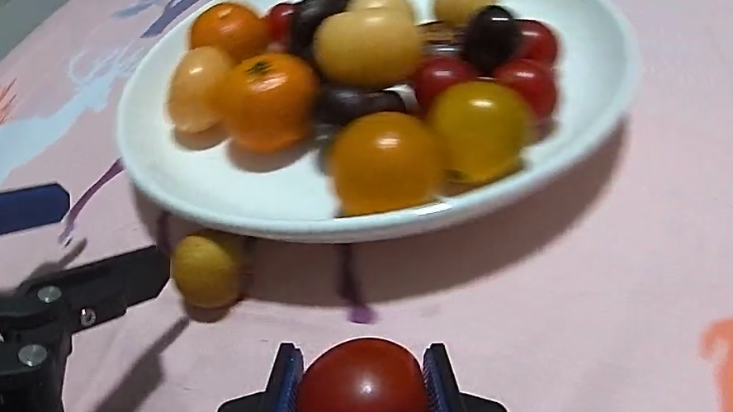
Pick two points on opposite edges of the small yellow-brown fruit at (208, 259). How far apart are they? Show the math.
True span ≈ 2.8 cm
Endpoints: (208, 232), (208, 310)
Apparent span = 310 - 232 = 78 px
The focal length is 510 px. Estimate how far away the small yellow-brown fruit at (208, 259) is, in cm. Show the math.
Depth = focal length × true span / apparent span = 510 × 2.8 / 78 = 18.3 cm
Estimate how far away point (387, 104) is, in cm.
19.0
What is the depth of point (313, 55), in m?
0.223
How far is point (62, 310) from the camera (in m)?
0.117
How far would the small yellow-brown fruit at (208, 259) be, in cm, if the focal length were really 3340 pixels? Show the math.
Depth = focal length × true span / apparent span = 3340 × 2.8 / 78 = 119.9 cm
